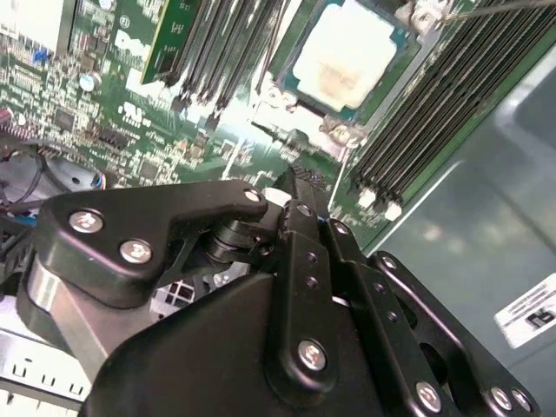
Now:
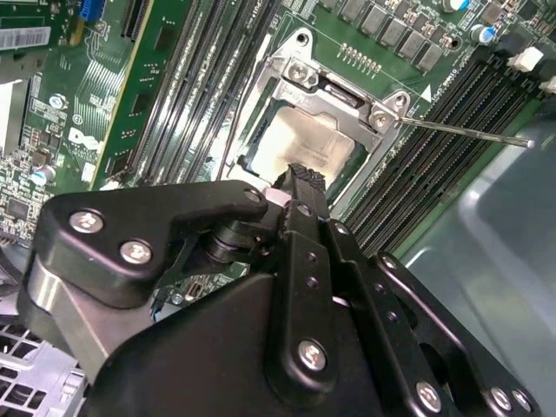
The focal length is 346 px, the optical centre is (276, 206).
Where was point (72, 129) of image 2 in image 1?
[119, 33]
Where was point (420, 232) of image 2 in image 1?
[453, 146]
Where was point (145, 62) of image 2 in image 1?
out of view
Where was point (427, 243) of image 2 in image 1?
[462, 156]
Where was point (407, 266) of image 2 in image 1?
[439, 181]
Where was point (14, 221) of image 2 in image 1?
[60, 132]
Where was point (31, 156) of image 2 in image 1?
[79, 62]
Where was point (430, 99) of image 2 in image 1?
out of view
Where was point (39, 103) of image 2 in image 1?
[88, 5]
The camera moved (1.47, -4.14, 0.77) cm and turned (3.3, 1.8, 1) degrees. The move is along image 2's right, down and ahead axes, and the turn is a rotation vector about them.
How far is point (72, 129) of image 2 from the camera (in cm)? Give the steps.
In image 1: (119, 33)
Lens distortion: small
Without the rotation = (119, 33) rotated by (-3.3, -1.8, -1) degrees = (107, 58)
Parallax in y = 58 - 129 = -71 px
Pixels from centre = 58 - 206 = -148 px
Depth = (focal length · move down - pixels from centre · move ahead) / parallax = (346 · (-4.14) - (-148) · 0.77) / (-71) = (-1432.44 - (-113.96)) / (-71) = -1318.48 / (-71) = 18.6 cm
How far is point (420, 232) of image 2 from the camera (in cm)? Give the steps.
In image 1: (453, 146)
Lens distortion: small
Without the rotation = (453, 146) rotated by (-3.3, -1.8, -1) degrees = (437, 164)
Parallax in y = 164 - 232 = -68 px
Pixels from centre = 164 - 206 = -42 px
Depth = (focal length · move down - pixels from centre · move ahead) / parallax = (346 · (-4.14) - (-42) · 0.77) / (-68) = (-1432.44 - (-32.34)) / (-68) = -1400.1 / (-68) = 20.6 cm
